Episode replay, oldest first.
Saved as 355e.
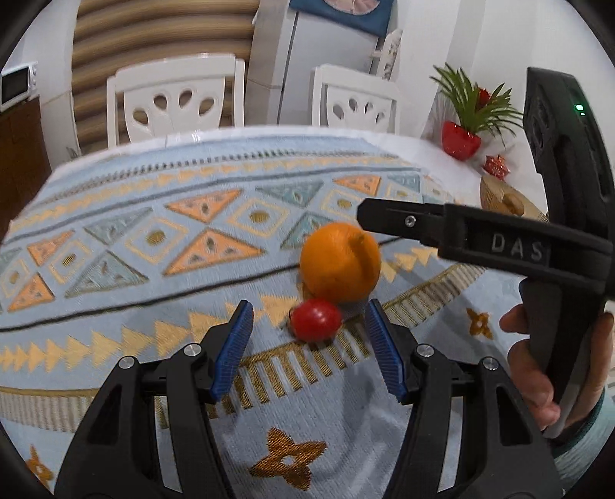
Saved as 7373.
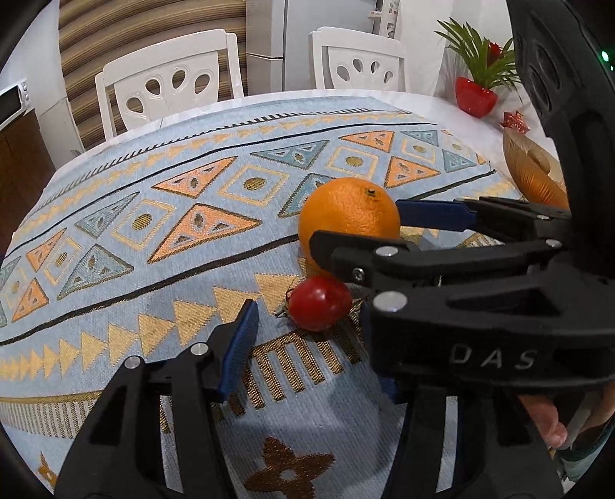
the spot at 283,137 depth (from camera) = 24 centimeters.
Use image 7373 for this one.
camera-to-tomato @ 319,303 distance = 11 centimeters.
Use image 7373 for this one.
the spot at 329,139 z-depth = 24 centimeters.
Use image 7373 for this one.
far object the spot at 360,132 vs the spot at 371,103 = The spot at 371,103.
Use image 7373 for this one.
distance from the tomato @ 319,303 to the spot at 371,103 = 43 centimeters.
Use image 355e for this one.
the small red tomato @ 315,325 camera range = 14 centimeters.
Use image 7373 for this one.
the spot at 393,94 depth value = 50 centimeters.
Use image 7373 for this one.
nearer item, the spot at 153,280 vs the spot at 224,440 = The spot at 224,440.
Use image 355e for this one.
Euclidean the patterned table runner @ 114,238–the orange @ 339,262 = 20 centimeters.
